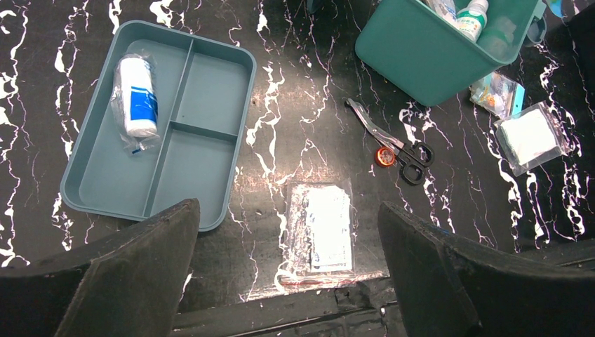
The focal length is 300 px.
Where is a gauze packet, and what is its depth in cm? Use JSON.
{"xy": [530, 137], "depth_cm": 45.9}
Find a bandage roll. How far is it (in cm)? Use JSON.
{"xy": [135, 96], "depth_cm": 31.4}
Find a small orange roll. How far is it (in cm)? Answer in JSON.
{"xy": [384, 156], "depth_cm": 39.2}
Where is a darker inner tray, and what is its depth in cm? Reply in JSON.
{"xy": [161, 126], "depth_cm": 34.1}
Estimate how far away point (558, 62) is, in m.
0.52
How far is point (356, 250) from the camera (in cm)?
36.4
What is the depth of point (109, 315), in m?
0.08
